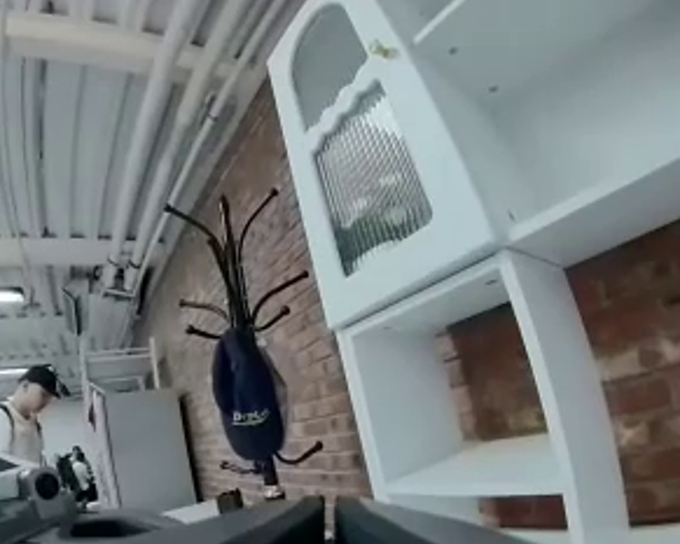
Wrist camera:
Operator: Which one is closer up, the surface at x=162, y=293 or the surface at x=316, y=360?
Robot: I'd say the surface at x=316, y=360.
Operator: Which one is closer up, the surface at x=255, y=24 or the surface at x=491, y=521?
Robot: I'd say the surface at x=491, y=521.
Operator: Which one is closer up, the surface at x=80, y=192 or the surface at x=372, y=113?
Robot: I'd say the surface at x=372, y=113.
